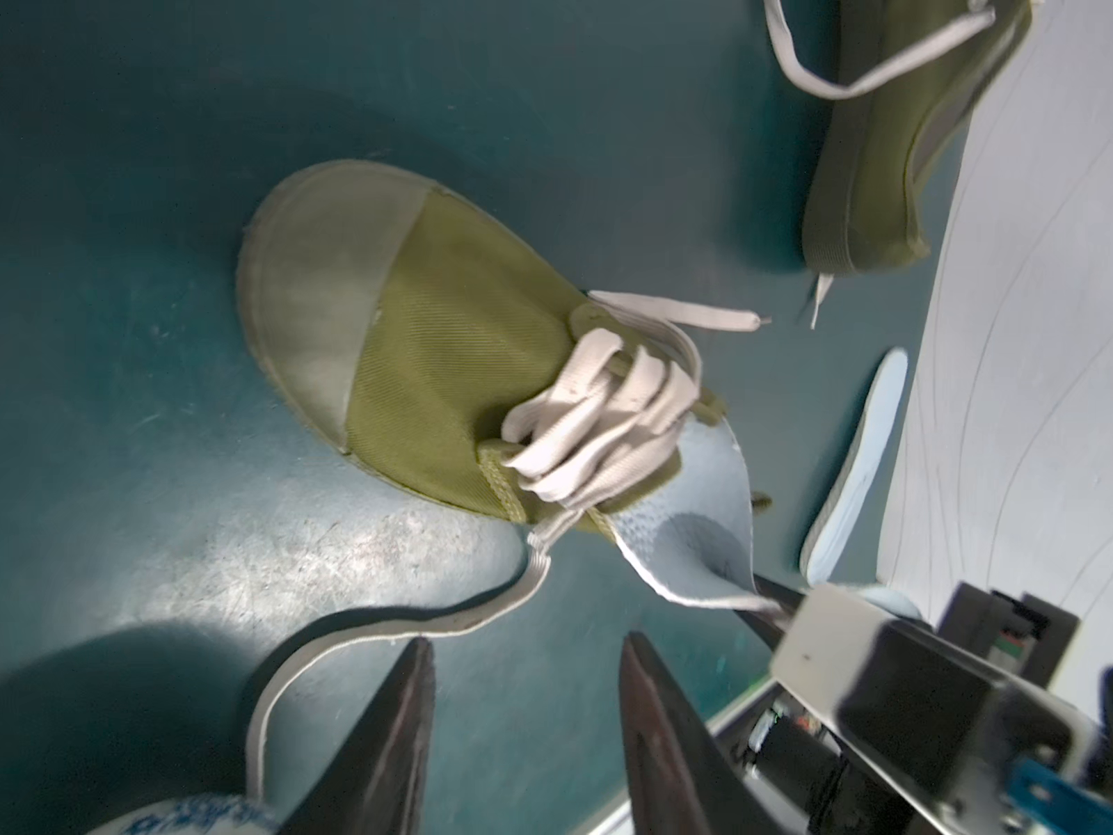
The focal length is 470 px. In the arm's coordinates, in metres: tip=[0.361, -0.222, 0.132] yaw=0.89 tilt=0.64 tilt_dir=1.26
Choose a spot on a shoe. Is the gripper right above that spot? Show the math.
Shoe: at (515, 395)
Going straight down, the gripper lands at: (357, 475)
Error right in the picture ≈ 0.040 m
Error up in the picture ≈ 0.036 m
Picture right, in the arm's axes = (cos(yaw), sin(yaw)) = (cos(0.89), sin(0.89)) = (0.629, 0.777)
Picture up, in the arm's axes = (-sin(yaw), cos(yaw)) = (-0.777, 0.629)
Move = error right × picture right + error up × picture up = 0.040 × (0.629, 0.777) + 0.036 × (-0.777, 0.629) = (-0.003, 0.054) m
Target = tip + move = (0.361, -0.222) + (-0.003, 0.054) = (0.358, -0.168) m
Length of the move = √((-0.003)² + 0.054²) = 0.054 m
Lined up (within 0.02 m)? 0.054 ≥ 0.02, so no
